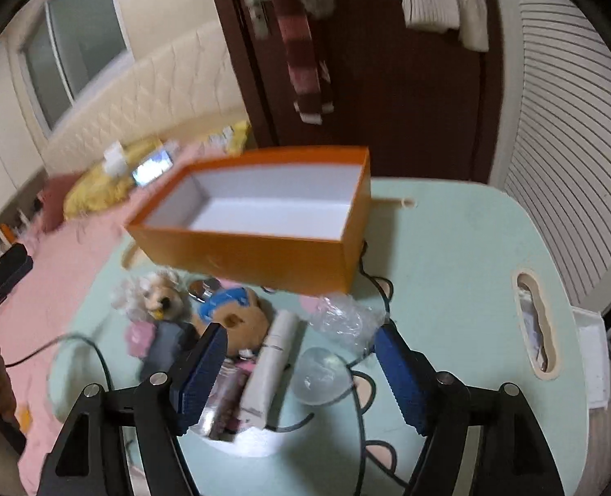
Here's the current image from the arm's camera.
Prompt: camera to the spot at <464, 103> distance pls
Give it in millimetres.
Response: Approx. 533 millimetres.

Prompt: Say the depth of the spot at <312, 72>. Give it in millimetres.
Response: Approx. 517 millimetres.

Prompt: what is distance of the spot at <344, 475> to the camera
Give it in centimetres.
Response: Approx. 10.0 centimetres.

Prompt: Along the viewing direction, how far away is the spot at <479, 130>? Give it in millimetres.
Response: Approx. 572 millimetres.

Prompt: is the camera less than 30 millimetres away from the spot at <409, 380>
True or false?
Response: False.

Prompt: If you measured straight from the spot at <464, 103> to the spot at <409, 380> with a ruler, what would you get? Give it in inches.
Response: Approx. 30.9 inches.

